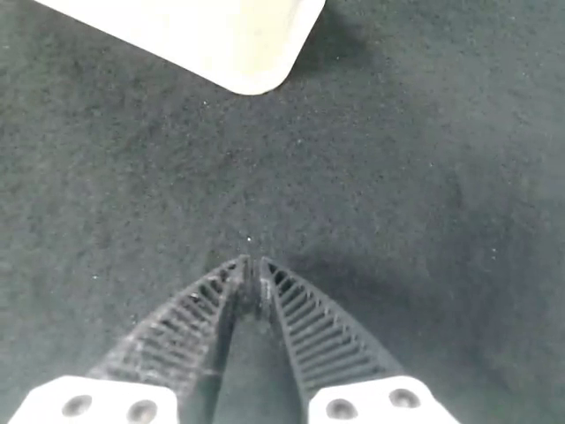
Input: How far does the spot at (x=271, y=46) lie from the point of view of this shot, in millimetres? Number only.
Output: 155
Input: How far into the scene is the spot at (x=233, y=162), counting from the camera, in millimetres? Number only.
Output: 150
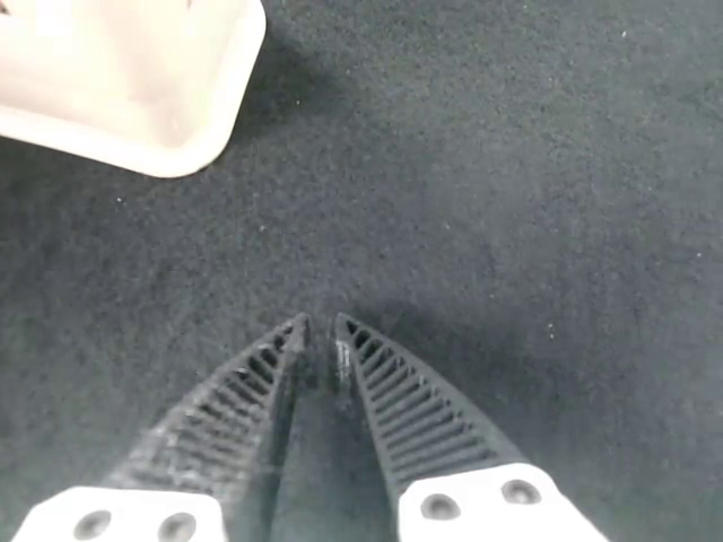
Input: How far does the spot at (x=55, y=481) lie from the point of view of this shot, in millimetres? Number only.
Output: 122
Input: How far into the scene is the spot at (x=375, y=518), counting from the camera, in millimetres? Number only.
Output: 119
